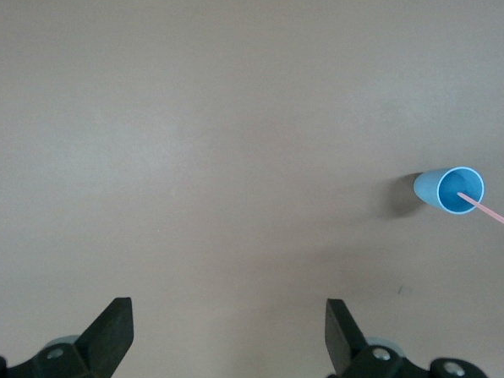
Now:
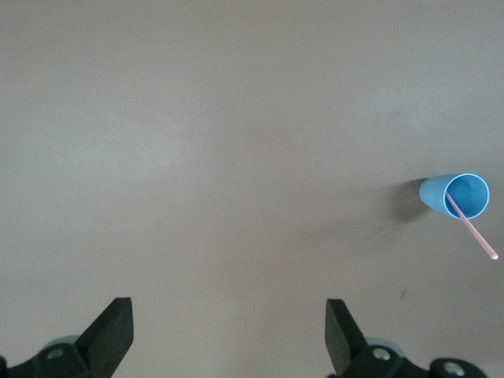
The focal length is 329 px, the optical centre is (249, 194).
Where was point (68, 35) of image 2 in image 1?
[55, 38]
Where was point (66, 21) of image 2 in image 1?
[52, 23]
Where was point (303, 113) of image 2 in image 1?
[294, 110]
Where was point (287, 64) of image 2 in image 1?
[277, 61]
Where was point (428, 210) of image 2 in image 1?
[422, 204]
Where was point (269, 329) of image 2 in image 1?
[266, 328]
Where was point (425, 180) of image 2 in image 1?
[420, 174]
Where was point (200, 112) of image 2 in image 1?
[191, 112]
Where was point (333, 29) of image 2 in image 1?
[322, 24]
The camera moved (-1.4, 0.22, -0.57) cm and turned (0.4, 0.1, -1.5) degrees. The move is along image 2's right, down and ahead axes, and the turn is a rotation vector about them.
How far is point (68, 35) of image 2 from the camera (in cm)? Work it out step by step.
Same point in image 1: (55, 38)
Lens distortion: small
Corrected for the turn = (55, 38) rotated by (-0.4, -0.1, 1.5) degrees = (59, 36)
Parallax in x = 59 - 68 = -9 px, too small to triangulate
Depth ≈ 60.7 cm
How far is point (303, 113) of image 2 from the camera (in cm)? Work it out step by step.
Same point in image 1: (294, 110)
Lens distortion: small
Corrected for the turn = (294, 110) rotated by (-0.4, -0.1, 1.5) degrees = (295, 114)
Parallax in x = 295 - 303 = -8 px, too small to triangulate
Depth ≈ 62.3 cm
